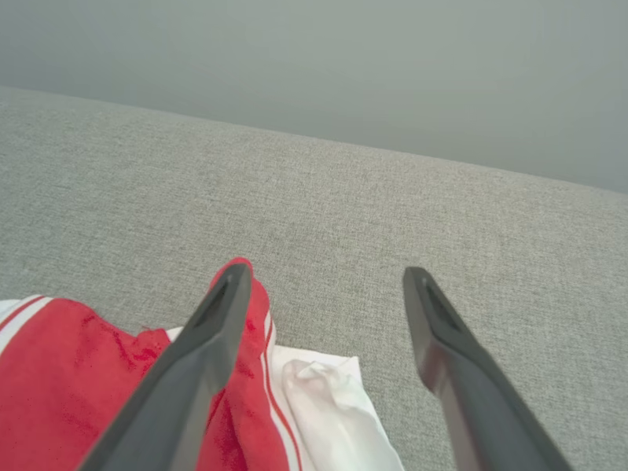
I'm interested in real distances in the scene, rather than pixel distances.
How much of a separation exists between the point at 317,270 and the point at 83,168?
168 millimetres

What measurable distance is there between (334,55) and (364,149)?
0.166m

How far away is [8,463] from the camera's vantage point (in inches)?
5.23

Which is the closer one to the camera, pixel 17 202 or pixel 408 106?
pixel 17 202

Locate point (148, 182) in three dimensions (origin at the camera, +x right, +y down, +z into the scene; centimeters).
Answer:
(-10.4, -3.4, 24.2)

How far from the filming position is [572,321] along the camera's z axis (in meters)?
0.200

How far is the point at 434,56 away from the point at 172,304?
1.158 feet

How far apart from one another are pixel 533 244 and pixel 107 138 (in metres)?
0.294

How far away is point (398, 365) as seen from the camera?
0.575ft

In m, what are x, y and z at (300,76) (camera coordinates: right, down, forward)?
(-0.015, -0.183, 0.446)

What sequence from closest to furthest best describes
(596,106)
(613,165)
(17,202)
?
(17,202), (596,106), (613,165)

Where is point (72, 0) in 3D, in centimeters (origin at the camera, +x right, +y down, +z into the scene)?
(-28.8, -28.1, 44.7)

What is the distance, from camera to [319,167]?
272 mm

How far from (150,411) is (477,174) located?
0.937 feet

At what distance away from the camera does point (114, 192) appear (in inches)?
9.15

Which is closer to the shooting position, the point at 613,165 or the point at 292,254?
the point at 292,254

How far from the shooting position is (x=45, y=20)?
0.480 meters

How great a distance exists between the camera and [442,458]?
0.152 metres

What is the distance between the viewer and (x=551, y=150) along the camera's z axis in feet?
1.423

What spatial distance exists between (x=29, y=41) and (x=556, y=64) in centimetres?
64.8

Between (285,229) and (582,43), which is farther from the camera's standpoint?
(582,43)

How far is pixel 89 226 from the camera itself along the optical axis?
0.697 ft

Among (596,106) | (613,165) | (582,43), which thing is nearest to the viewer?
(582,43)
